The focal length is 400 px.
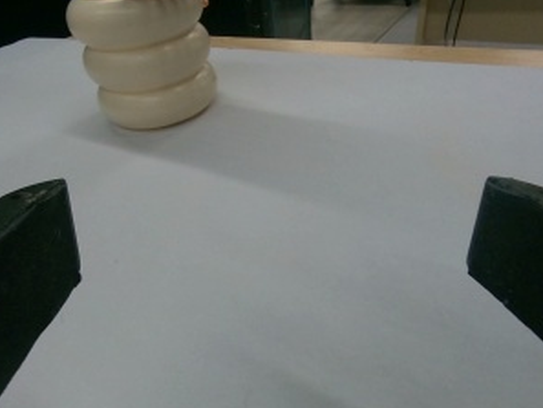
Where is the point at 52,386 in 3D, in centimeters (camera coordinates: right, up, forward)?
(-8.8, -7.3, 15.4)

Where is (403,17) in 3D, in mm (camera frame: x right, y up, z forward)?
(980, 1397, 3016)

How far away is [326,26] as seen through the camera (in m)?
3.053

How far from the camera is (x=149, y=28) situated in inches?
10.70

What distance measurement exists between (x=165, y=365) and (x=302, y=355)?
0.181ft

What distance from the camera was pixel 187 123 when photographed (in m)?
0.326

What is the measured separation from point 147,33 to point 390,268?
22.4 cm

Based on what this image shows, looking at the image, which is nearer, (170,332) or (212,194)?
(170,332)

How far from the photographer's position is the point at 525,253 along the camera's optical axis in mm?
81

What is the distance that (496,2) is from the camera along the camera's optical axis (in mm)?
1277

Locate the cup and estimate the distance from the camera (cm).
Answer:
[145,57], 28.2 cm

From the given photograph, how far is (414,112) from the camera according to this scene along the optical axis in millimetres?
298

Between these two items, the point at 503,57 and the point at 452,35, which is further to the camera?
the point at 452,35

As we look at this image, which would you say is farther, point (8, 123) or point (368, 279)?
point (8, 123)

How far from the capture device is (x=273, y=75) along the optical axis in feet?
1.267

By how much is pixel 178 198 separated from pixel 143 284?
68 millimetres

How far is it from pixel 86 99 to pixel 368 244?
1.076 ft

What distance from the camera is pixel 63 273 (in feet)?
0.271
